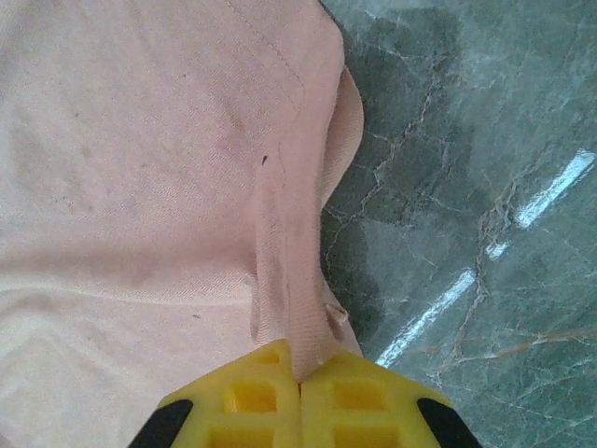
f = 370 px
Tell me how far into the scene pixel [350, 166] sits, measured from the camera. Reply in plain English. I'd say 12.5 centimeters.
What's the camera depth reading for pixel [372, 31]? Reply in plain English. That's 10.7 centimeters.
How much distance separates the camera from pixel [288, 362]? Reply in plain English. Approximately 7.9 centimeters.
